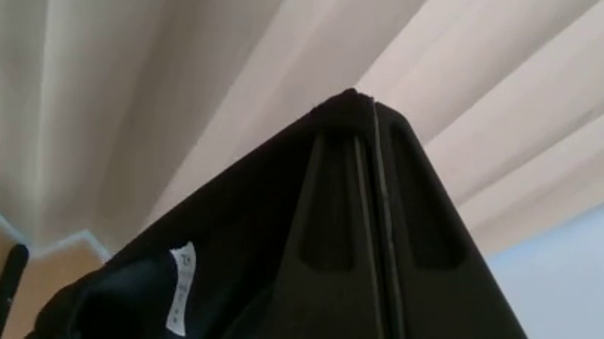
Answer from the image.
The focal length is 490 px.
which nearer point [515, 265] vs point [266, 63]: point [266, 63]
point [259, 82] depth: 68 centimeters
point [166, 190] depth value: 90 centimeters
